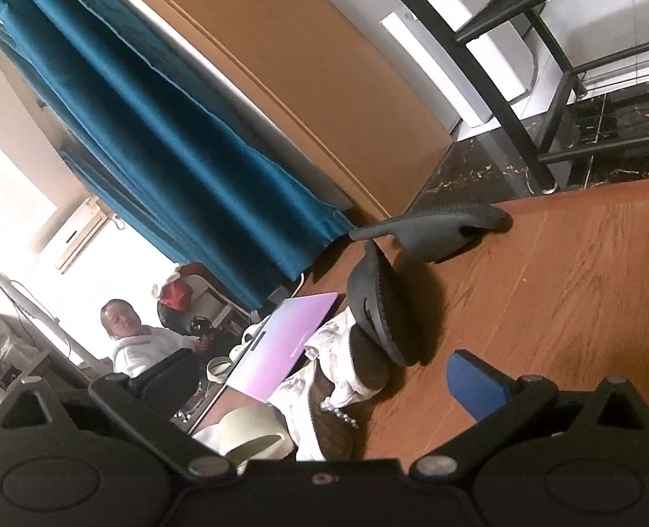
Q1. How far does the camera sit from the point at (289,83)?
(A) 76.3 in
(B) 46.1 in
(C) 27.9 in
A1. (C) 27.9 in

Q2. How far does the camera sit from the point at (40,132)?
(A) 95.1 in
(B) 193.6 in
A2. (A) 95.1 in

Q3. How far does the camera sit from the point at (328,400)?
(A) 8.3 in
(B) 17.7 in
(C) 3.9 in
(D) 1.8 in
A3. (B) 17.7 in

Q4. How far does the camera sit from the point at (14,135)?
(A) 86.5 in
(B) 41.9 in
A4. (A) 86.5 in

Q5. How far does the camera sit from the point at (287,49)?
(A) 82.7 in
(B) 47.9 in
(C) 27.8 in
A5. (C) 27.8 in

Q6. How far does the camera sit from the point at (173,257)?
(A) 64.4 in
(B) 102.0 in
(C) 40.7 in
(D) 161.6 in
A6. (B) 102.0 in

